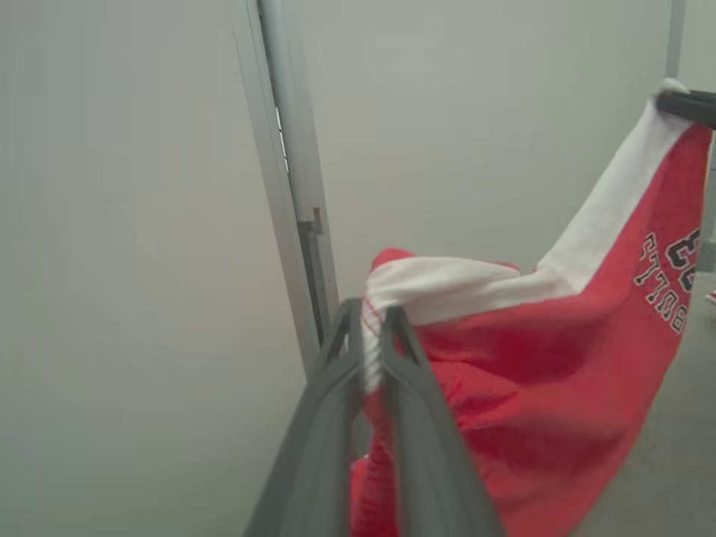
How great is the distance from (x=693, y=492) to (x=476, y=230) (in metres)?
0.399

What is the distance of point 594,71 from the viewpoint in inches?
23.47

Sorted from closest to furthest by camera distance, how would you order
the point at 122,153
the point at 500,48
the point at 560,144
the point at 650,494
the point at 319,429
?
the point at 319,429, the point at 650,494, the point at 122,153, the point at 500,48, the point at 560,144

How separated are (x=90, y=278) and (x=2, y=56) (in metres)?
0.173

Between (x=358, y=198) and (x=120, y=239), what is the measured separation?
9.82 inches

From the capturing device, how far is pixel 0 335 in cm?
28.9

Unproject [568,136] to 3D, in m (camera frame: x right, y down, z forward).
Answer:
(0.358, -0.224, 0.604)

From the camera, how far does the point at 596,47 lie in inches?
22.95

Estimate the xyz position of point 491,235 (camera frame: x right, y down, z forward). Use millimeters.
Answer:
(212, -52, 576)

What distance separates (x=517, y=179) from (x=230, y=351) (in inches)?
18.96

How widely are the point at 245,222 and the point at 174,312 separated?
0.109 metres

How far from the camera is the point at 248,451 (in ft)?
1.421

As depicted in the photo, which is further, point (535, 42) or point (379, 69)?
point (535, 42)

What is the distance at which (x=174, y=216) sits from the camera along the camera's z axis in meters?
0.343

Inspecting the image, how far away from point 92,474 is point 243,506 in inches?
6.77

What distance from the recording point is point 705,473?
22.4cm

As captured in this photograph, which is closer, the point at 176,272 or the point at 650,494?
the point at 650,494

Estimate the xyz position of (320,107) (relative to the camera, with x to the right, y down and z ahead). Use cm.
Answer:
(-4.2, -17.7, 40.4)

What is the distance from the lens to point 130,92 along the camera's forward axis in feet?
0.995

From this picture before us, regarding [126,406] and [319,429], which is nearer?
[319,429]

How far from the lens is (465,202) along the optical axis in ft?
1.752

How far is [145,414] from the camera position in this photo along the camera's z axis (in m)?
0.362

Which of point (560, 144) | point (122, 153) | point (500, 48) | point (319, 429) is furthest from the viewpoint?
point (560, 144)
